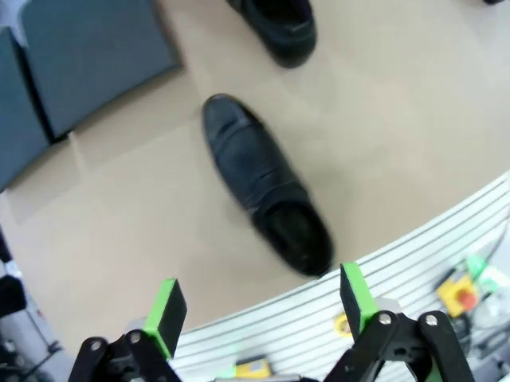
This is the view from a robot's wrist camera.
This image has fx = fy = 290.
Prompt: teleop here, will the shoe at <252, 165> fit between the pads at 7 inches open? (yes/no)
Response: Yes.

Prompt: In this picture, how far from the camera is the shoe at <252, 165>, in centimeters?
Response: Roughly 34.7 centimeters.

